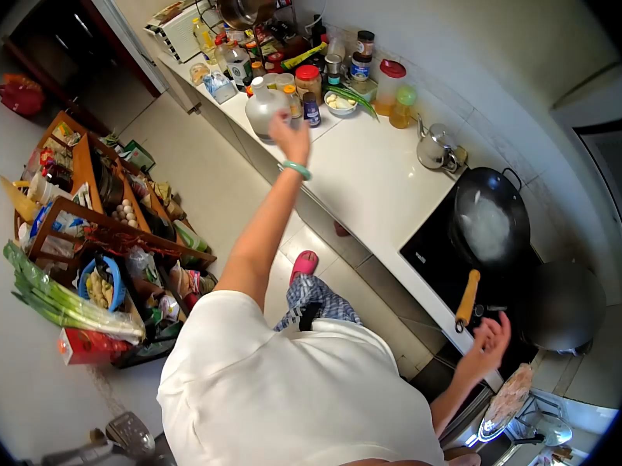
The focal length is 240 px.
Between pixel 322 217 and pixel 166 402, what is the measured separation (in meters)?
1.375

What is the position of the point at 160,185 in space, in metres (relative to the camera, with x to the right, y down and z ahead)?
(-1.013, -0.318, 1.364)

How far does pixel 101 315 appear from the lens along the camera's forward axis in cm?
49.2

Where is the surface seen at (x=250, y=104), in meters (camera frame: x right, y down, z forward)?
(-0.192, -0.419, 0.682)

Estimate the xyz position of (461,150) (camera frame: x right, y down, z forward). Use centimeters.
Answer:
(55.5, -29.6, 71.0)

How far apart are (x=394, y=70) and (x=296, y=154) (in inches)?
20.13

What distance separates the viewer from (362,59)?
0.695m

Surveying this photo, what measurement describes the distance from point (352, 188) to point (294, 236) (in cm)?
82.5

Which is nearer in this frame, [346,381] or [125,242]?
[346,381]

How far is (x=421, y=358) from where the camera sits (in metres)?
1.303

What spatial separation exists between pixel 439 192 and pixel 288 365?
0.773m

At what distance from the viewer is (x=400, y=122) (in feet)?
2.611

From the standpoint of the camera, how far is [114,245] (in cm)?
63.6

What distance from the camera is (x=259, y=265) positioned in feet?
1.288

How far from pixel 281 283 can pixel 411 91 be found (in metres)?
1.223

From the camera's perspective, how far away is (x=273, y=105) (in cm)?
68.3

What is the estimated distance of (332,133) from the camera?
810 millimetres

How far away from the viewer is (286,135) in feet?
1.507

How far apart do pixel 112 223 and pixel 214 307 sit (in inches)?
27.99
